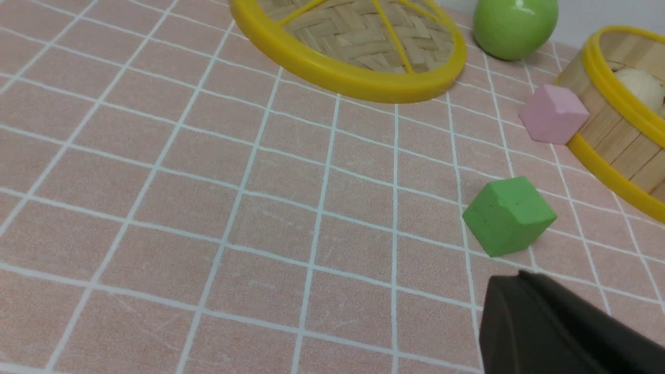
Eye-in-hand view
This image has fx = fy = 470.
Q: nearer the camera? the pink cube at 553,114 or the green cube at 507,215
A: the green cube
Q: Give me the width of the pink cube at 553,114, please.
A: roughly 48 mm
Q: Do you know how wide the green cube at 507,215 is?
A: roughly 47 mm
Q: How far is the green cube at 507,215 from the pink cube at 553,114?
A: roughly 151 mm
